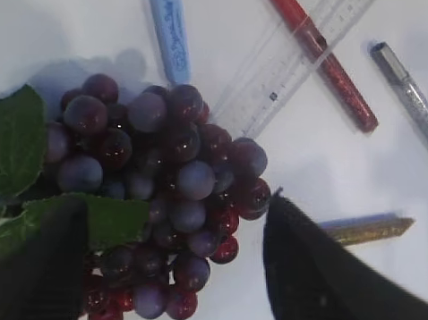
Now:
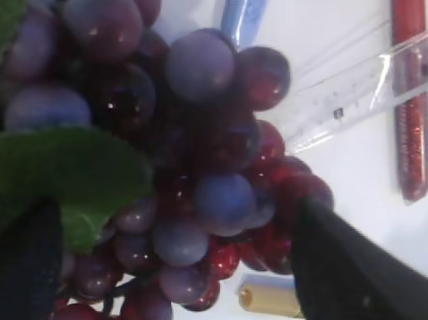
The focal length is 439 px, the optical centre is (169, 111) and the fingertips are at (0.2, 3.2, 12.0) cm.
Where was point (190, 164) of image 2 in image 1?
[170, 165]
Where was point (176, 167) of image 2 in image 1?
[162, 171]
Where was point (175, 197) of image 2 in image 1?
[171, 190]
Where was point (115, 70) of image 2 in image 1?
[103, 134]
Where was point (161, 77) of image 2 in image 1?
[130, 126]
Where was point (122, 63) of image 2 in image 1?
[105, 129]
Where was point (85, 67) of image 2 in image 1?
[88, 139]
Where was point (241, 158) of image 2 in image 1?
[191, 151]
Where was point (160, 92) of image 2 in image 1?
[133, 134]
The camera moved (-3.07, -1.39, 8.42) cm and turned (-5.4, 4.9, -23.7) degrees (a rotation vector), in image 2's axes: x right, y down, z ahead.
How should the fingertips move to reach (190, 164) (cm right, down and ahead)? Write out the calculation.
Match in image 1: (170, 165)
Lens distortion: small
Corrected for the turn = (170, 165) rotated by (5.4, -4.9, 23.7) degrees = (120, 113)
Shift in x = 120 - 190 = -70 px
Pixels from centre = 120 - 169 = -49 px
Depth = (focal length * move right - pixels from centre * move ahead) / shift = (439 * (-3.07) - (-49) * 8.42) / (-70) = (-1347.73 - (-412.58)) / (-70) = -935.15 / (-70) = 13.4 cm
Right of the camera = (x - centre x) * depth / focal length = (190 - 169) * 13.4 / 439 = 0.6 cm
Down from the camera = (y - centre y) * depth / focal length = (164 - 111) * 13.4 / 439 = 1.6 cm
From the fingertips = (right, down, depth) - fingertips = (0.6, 1.6, 13.4) - (0.2, 3.2, 12.0) = (0.4, -1.6, 1.4) cm
Between the fingers? no
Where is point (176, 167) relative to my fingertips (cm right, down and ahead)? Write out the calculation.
Match in image 1: (162, 171)
Lens distortion: small
Corrected for the turn = (162, 171) rotated by (5.4, -4.9, 23.7) degrees = (110, 115)
Shift in x = 110 - 176 = -66 px
Pixels from centre = 110 - 169 = -59 px
Depth = (focal length * move right - pixels from centre * move ahead) / shift = (439 * (-3.07) - (-59) * 8.42) / (-66) = (-1347.73 - (-496.78)) / (-66) = -850.95 / (-66) = 12.9 cm
Right of the camera = (x - centre x) * depth / focal length = (176 - 169) * 12.9 / 439 = 0.2 cm
Down from the camera = (y - centre y) * depth / focal length = (167 - 111) * 12.9 / 439 = 1.6 cm
From the fingertips = (right, down, depth) - fingertips = (0.2, 1.6, 12.9) - (0.2, 3.2, 12.0) = (0.0, -1.6, 0.9) cm
Between the fingers? maybe
